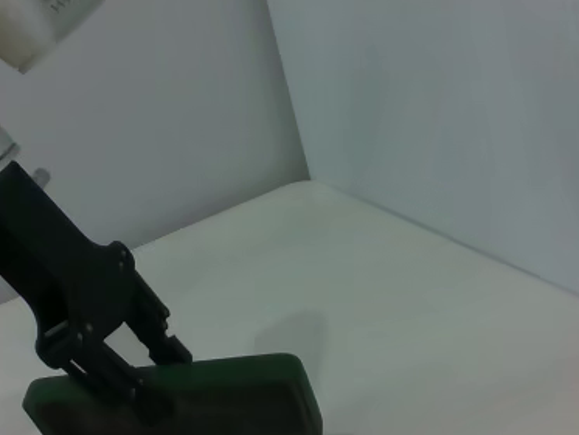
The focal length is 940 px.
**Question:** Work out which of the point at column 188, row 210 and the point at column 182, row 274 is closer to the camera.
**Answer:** point at column 182, row 274

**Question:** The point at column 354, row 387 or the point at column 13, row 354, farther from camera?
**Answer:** point at column 13, row 354

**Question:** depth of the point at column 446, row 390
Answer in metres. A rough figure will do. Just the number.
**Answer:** 0.56

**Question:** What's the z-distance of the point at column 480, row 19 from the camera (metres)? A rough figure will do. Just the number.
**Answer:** 0.60

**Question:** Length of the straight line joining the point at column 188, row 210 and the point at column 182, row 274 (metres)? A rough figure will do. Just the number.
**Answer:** 0.14

